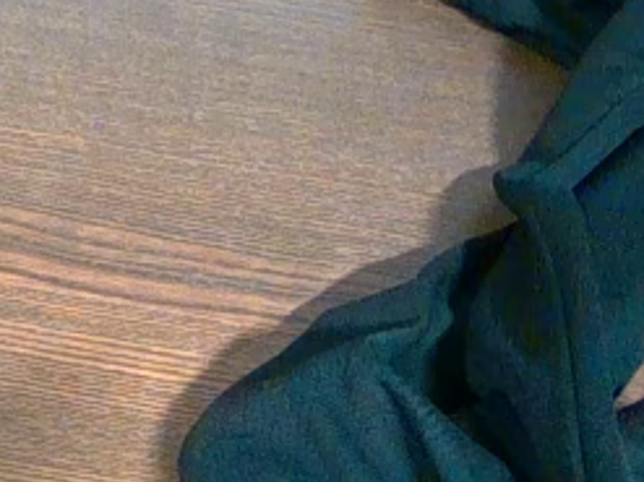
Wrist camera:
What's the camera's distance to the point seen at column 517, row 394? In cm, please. I'd estimate 23.0 cm.
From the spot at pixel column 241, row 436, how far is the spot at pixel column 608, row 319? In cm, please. Looks like 12.7 cm.
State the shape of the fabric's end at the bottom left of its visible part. Rounded and bulging
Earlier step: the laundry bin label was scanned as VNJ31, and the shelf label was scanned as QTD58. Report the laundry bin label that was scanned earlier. The laundry bin label was VNJ31.
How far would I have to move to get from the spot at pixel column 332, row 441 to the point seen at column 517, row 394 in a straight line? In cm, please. It's about 5.0 cm.
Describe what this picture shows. A crumpled dark teal piece of fabric lies on a brown wood-grain surface, casting soft shadows.
